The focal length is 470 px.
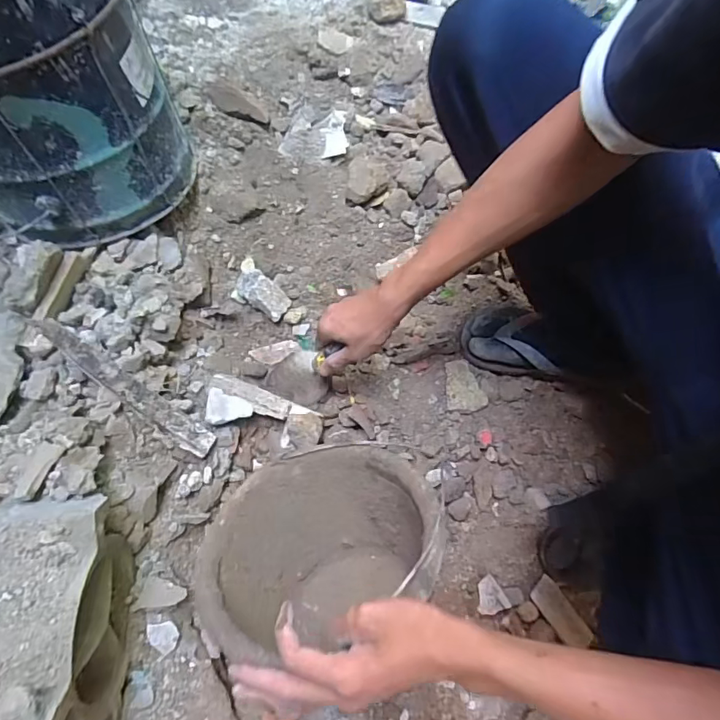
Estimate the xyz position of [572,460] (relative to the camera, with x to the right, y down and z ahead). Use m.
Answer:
(0.282, 0.133, 0.622)

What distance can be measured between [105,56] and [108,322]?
297 millimetres

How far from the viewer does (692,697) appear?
0.279m

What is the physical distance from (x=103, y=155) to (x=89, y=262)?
15.3cm

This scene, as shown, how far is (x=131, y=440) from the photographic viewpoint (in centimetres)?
57.2

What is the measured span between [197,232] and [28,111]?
260 mm

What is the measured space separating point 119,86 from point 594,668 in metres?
0.706

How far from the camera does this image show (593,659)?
0.311m

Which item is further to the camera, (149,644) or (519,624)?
(519,624)

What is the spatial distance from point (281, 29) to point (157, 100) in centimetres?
40.4

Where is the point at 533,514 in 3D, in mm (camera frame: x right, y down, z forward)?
(229, 204, 621)

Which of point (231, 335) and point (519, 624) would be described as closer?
point (519, 624)

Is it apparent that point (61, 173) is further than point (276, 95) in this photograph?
No

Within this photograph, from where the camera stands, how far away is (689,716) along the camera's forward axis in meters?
0.273

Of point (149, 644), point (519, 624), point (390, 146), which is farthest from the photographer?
point (390, 146)

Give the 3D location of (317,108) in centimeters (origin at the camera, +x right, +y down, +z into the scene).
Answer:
(-7.8, -45.7, 85.4)

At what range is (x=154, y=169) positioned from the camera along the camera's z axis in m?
0.621

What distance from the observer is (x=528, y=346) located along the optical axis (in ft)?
2.062

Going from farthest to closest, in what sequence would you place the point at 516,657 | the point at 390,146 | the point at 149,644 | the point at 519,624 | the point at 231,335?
the point at 390,146, the point at 231,335, the point at 519,624, the point at 149,644, the point at 516,657

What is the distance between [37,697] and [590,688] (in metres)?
0.402

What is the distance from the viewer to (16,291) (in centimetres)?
56.2

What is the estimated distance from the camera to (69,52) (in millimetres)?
475

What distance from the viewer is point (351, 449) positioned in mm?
545
